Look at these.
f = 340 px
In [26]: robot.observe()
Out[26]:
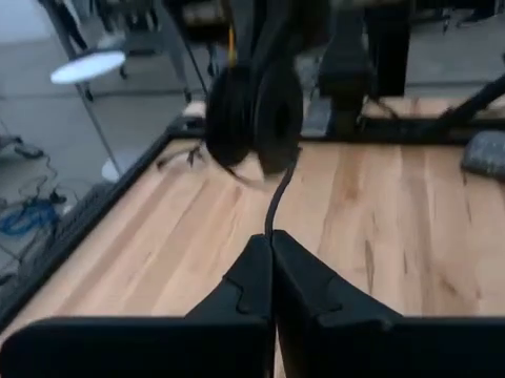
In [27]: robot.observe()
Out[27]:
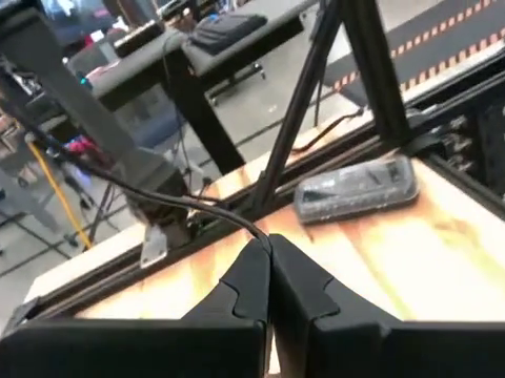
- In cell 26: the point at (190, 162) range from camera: 65.3 centimeters
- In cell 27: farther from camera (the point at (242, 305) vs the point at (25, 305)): The point at (25, 305)
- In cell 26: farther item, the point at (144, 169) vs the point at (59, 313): The point at (144, 169)
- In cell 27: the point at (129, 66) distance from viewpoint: 83.8 centimeters
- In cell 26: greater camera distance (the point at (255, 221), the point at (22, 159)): The point at (22, 159)
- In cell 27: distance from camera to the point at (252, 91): 312.8 centimeters
